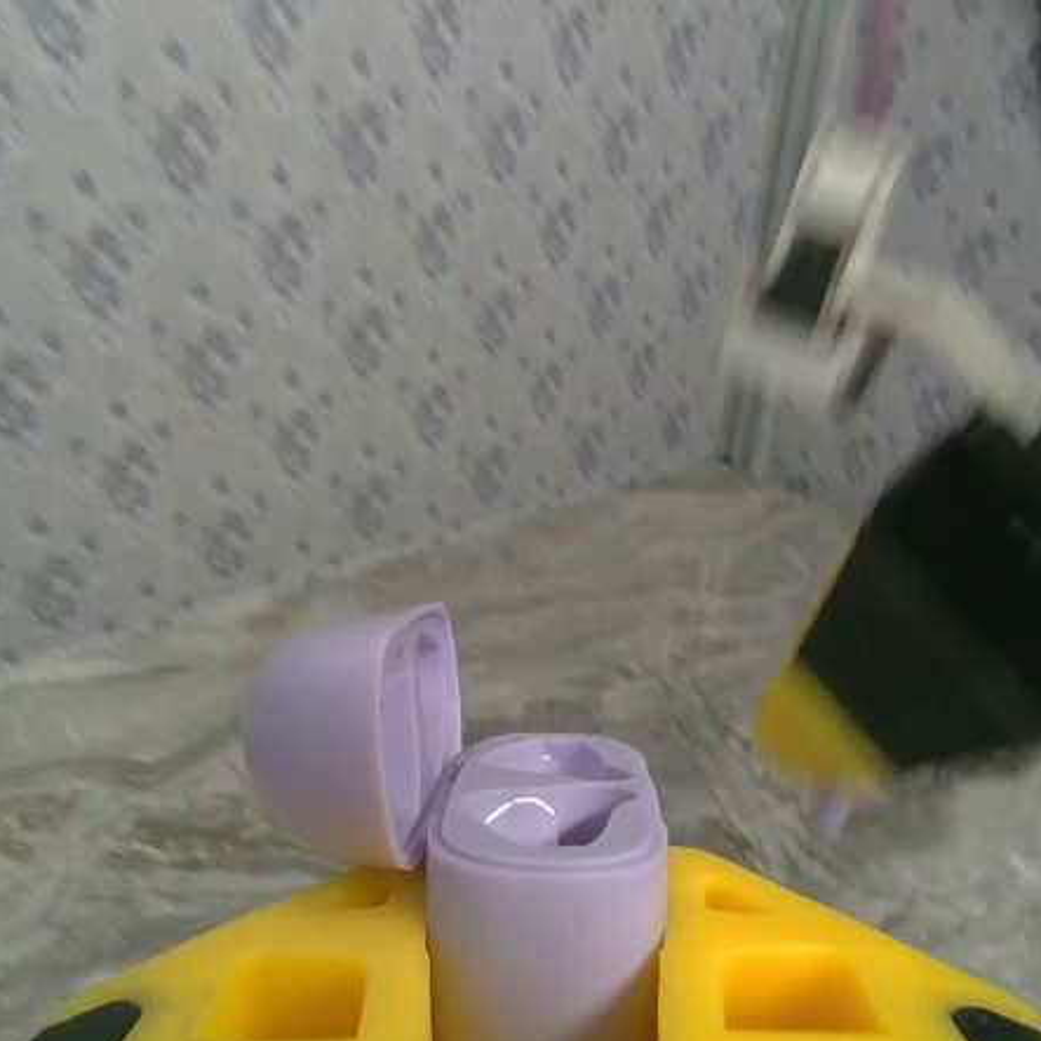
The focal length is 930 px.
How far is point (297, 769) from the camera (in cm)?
7.2
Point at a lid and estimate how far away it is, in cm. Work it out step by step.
Pixel: (353, 710)
Endpoints: (346, 623), (358, 862)
Span in the image = sqrt((358 - 346)^2 + (862 - 623)^2) = 239 px
Actual span: about 2.0 cm
Depth = focal length * actual span / span in the image = 930 * 2.0 / 239 = 7.8 cm
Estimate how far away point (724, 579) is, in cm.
72.1
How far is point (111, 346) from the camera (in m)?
0.55
